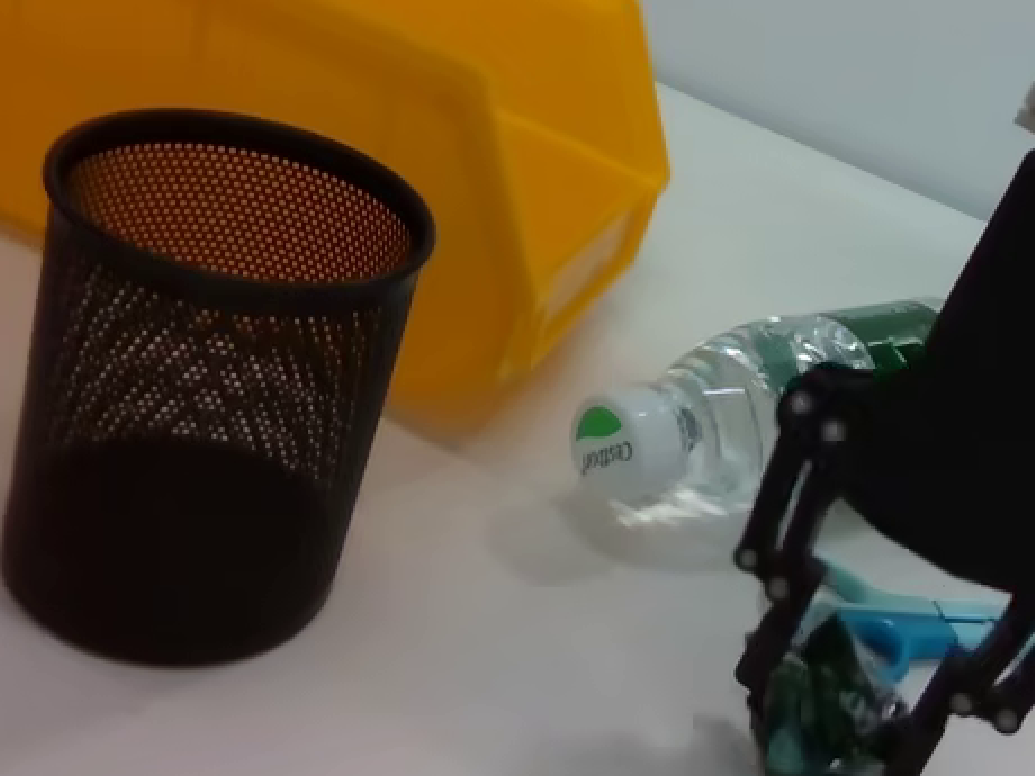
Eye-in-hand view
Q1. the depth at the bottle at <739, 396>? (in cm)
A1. 41.4 cm

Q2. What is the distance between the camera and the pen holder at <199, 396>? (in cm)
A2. 28.8 cm

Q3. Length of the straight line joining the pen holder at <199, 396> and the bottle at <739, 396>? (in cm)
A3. 17.4 cm

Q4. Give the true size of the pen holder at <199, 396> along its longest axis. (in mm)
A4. 129 mm

